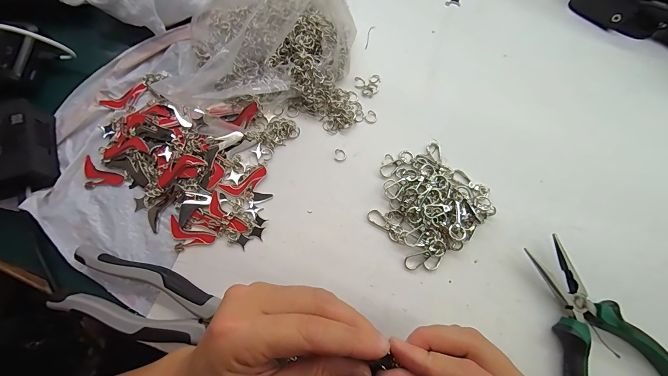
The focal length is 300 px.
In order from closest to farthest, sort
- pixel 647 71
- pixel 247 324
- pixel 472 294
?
pixel 247 324, pixel 472 294, pixel 647 71

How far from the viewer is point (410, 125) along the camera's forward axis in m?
0.314

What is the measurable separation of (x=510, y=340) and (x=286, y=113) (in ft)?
0.973

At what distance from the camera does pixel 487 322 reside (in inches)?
10.24

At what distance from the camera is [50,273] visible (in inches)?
10.05

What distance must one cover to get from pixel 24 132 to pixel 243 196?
203mm

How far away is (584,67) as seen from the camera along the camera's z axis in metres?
0.335

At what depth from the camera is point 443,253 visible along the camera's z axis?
0.893 ft

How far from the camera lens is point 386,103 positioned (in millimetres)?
320

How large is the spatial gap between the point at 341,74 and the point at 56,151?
29.1cm

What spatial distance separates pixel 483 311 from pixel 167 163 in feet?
1.059

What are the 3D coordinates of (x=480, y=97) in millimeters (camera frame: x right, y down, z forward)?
(159, -98, 322)

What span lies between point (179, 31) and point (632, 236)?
1.666 ft

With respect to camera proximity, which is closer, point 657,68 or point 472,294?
point 472,294

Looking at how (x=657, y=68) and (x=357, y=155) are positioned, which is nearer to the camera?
(x=357, y=155)

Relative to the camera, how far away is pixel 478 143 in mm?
304

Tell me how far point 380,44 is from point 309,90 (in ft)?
0.381

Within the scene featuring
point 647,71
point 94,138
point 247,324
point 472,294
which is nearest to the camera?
point 247,324

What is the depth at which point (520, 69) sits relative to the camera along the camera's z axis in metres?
0.333

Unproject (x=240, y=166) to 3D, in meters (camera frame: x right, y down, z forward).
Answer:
(-0.092, -0.021, 0.292)

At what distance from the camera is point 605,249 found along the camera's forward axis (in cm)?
27.9

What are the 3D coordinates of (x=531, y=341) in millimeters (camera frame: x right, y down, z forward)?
(171, 133, 258)

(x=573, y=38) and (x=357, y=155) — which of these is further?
(x=573, y=38)
